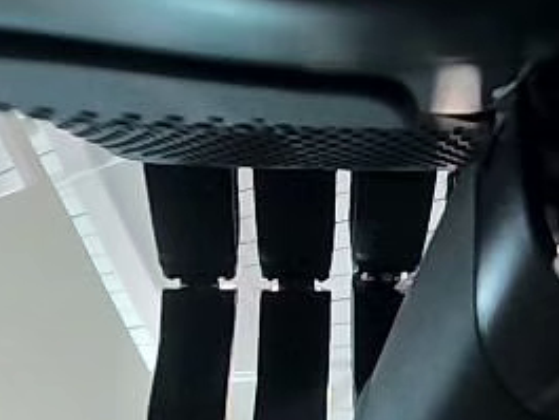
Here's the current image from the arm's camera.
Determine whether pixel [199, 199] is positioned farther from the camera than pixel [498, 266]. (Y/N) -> Y.
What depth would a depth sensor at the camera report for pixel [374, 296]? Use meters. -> 0.144m.
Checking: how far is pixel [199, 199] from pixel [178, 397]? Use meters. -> 0.044m.
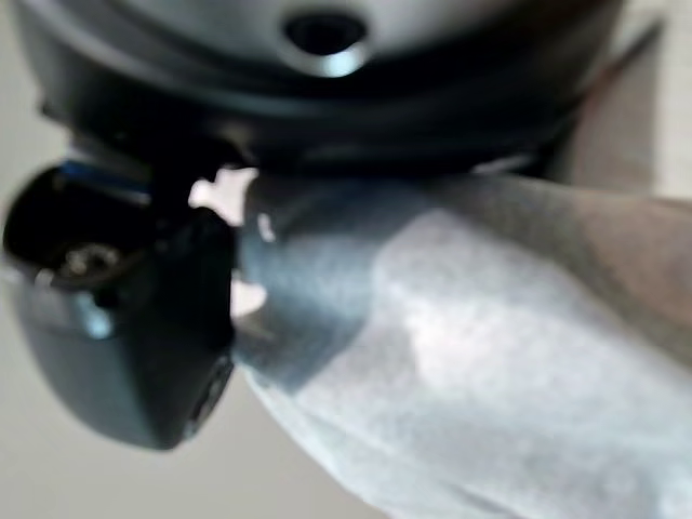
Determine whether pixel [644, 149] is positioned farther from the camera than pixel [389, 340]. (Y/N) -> Y.
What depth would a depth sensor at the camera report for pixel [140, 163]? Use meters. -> 0.058m.
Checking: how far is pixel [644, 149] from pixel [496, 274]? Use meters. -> 0.126m.
